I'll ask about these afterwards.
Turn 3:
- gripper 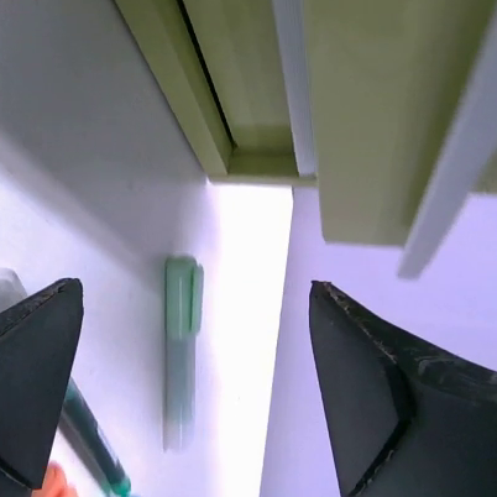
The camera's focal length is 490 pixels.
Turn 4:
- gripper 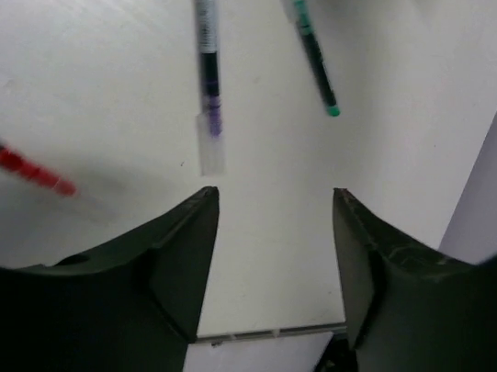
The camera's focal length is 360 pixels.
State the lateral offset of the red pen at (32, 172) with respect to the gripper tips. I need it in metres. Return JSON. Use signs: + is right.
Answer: {"right_m": -0.114}
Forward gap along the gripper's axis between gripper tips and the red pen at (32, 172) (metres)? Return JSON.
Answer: {"answer_m": 0.017}
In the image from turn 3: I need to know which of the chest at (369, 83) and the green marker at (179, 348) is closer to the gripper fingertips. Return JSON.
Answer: {"answer": "chest"}
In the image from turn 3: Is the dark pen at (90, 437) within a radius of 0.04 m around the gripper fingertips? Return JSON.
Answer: {"answer": false}
